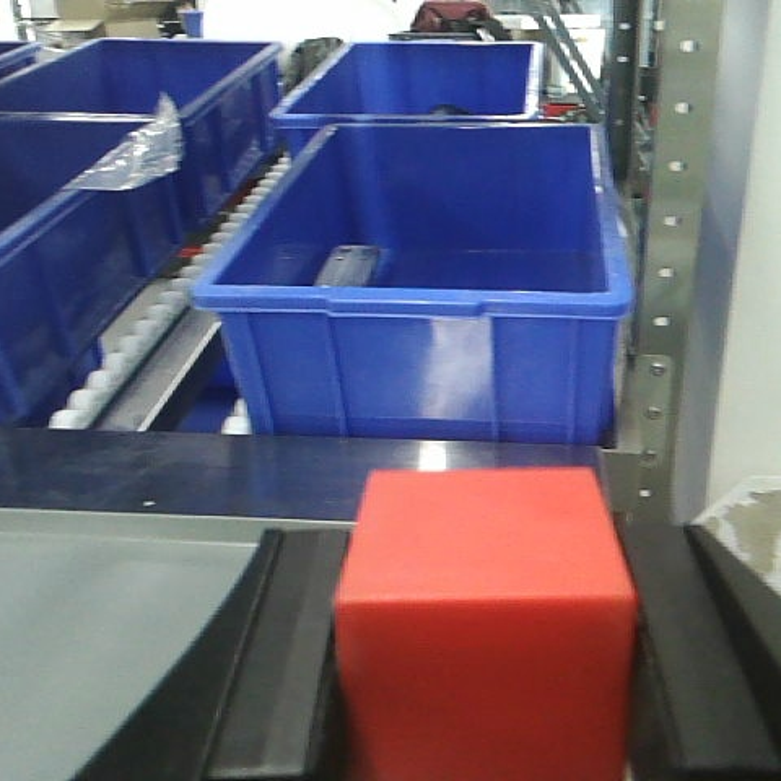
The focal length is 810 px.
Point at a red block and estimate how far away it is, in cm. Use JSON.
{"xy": [482, 619], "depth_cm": 8.5}
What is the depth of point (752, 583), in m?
0.092
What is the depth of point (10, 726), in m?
0.431
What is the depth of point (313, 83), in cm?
115.5
